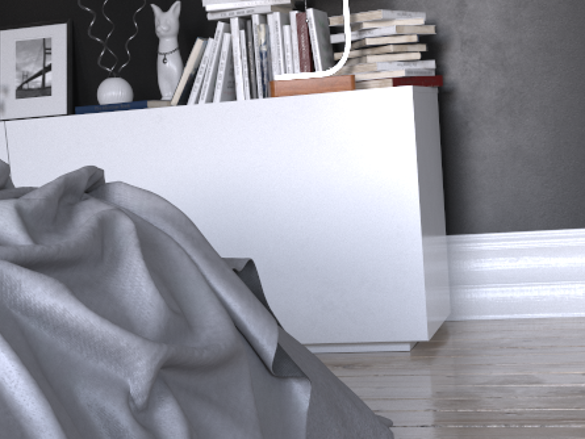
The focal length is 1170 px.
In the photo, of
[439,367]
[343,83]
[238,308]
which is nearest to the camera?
[238,308]

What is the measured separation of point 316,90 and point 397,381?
1044mm

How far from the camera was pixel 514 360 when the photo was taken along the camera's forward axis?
12.0ft

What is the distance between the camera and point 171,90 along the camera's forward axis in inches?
172

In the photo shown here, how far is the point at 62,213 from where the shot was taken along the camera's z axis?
221 centimetres

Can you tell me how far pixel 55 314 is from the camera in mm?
1709

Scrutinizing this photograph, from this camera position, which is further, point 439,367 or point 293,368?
point 439,367

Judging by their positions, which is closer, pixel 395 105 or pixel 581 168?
pixel 395 105

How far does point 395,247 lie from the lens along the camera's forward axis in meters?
3.86

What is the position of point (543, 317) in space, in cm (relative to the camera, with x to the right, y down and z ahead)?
(94, 37, 436)

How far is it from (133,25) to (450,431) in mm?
2471

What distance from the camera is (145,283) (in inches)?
78.2

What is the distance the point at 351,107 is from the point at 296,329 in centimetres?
77

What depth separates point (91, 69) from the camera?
188 inches

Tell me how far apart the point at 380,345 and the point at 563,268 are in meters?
0.84

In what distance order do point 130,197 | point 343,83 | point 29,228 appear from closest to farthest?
point 29,228, point 130,197, point 343,83

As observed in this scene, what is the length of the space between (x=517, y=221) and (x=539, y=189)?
0.47ft

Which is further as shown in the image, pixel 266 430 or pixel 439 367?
pixel 439 367

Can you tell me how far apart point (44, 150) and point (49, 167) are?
0.06m

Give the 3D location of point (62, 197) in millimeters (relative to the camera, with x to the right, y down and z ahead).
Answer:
(-444, -41, 2251)

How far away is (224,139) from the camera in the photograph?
3.98 m

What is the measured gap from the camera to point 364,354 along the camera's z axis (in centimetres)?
394

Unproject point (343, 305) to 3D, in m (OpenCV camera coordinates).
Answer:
(0.17, 0.29, 3.92)
